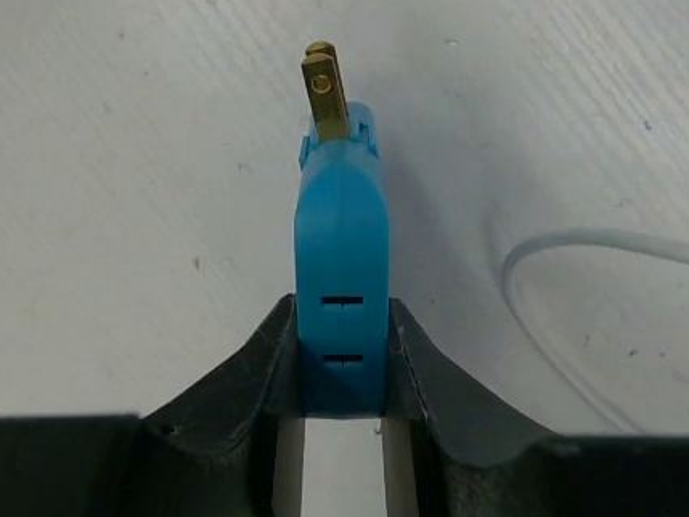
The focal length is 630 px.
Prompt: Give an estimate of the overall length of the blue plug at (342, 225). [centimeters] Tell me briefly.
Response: About 6.4 cm.

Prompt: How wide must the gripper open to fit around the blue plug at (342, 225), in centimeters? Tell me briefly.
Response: 1.6 cm, roughly.

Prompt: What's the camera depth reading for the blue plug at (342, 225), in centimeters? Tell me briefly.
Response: 10.7 cm or so.

